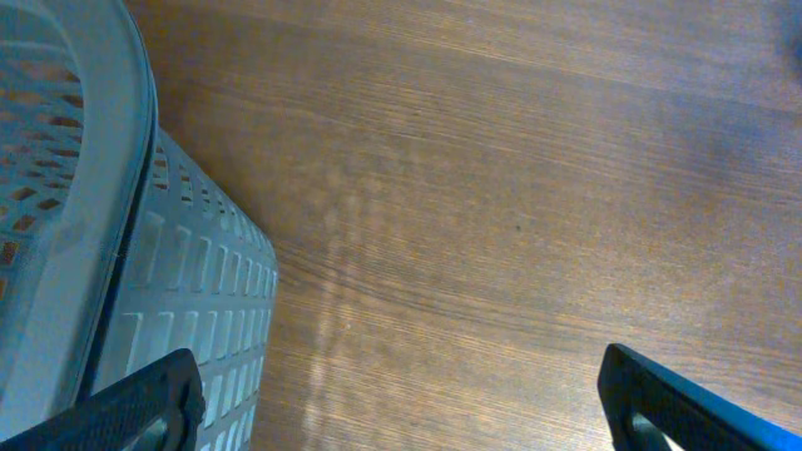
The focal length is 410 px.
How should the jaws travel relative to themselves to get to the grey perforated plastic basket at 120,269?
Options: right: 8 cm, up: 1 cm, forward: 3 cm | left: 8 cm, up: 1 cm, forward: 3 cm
left: 8 cm, up: 1 cm, forward: 3 cm
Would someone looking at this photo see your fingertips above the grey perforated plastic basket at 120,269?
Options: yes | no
no
